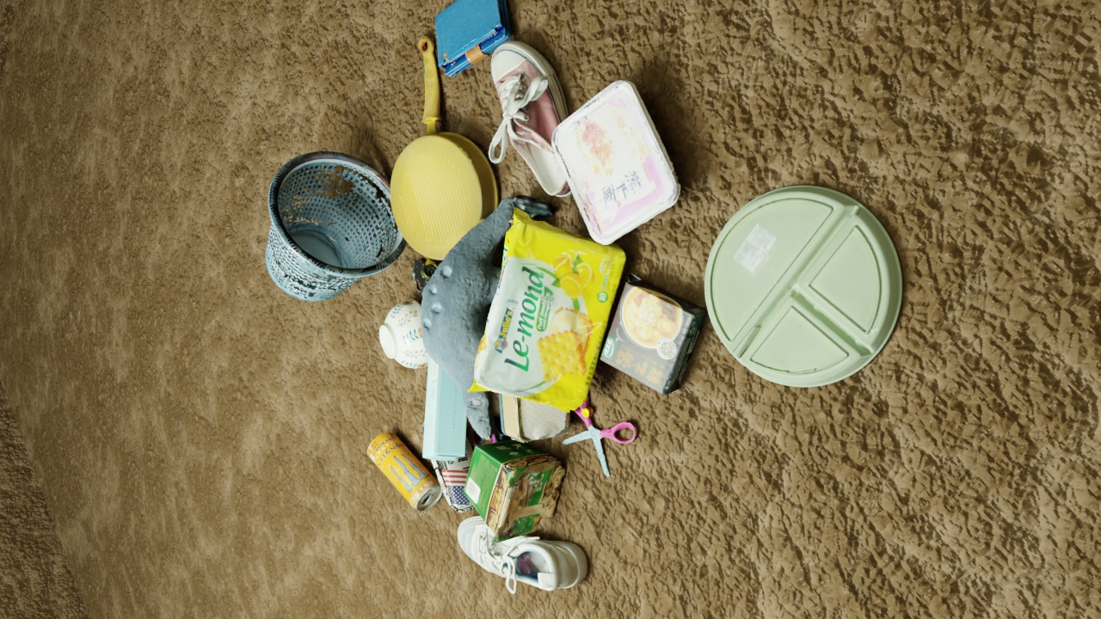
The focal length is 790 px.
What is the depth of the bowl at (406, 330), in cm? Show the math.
Opposite edges: (412, 301), (412, 368)
Actual span ~ 10.9 cm
Apparent span = 368 - 301 = 67 px
Distance from the camera = focal length * actual span / apparent span = 790 * 10.9 / 67 = 128.5 cm
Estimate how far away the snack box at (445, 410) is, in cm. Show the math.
Opposite edges: (432, 359), (428, 459)
Actual span ~ 15.2 cm
Apparent span = sqrt((432 - 428)**2 + (459 - 359)**2) = 100 px
Distance from the camera = focal length * actual span / apparent span = 790 * 15.2 / 100 = 120.1 cm
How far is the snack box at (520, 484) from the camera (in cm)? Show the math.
Opposite edges: (464, 489), (560, 489)
Actual span ~ 13.9 cm
Apparent span = 560 - 464 = 96 px
Distance from the camera = focal length * actual span / apparent span = 790 * 13.9 / 96 = 114.4 cm
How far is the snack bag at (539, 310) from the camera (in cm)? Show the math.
Opposite edges: (567, 232), (527, 400)
Actual span ~ 22.6 cm
Apparent span = sqrt((567 - 527)**2 + (400 - 232)**2) = 173 px
Distance from the camera = focal length * actual span / apparent span = 790 * 22.6 / 173 = 103.2 cm
